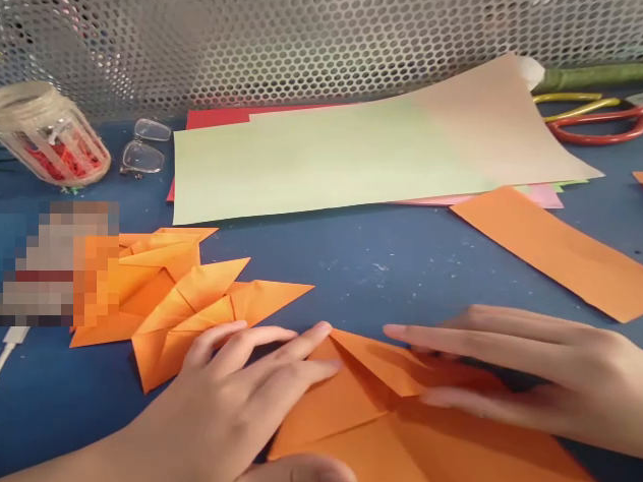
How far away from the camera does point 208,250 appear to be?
26.9 cm

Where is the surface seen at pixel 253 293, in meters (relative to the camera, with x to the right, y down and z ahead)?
(-0.049, 0.050, 0.224)

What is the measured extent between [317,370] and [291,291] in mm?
77

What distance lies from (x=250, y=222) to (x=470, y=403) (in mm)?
221

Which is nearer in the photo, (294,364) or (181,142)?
(294,364)

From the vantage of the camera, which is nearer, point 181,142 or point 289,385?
point 289,385

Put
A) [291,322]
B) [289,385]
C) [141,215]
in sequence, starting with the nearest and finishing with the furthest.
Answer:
[289,385]
[291,322]
[141,215]

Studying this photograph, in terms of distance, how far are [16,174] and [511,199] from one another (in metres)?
0.530

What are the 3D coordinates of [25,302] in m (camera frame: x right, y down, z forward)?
(-0.243, 0.069, 0.214)

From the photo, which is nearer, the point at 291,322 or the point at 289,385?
the point at 289,385

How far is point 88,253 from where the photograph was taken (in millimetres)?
218

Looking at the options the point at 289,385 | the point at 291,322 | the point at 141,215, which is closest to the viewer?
the point at 289,385

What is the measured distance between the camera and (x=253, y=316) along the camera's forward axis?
0.738 ft

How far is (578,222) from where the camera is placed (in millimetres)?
330

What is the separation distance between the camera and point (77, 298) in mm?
214

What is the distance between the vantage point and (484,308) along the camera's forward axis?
0.698 ft

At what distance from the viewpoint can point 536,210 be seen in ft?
1.087

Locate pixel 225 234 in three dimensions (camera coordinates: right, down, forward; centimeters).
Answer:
(-8.7, -0.8, 28.5)

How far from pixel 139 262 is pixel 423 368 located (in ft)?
0.709

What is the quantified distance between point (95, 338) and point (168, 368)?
68mm

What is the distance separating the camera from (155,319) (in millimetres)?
198

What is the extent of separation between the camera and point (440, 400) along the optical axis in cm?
19.1

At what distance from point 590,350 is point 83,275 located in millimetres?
301
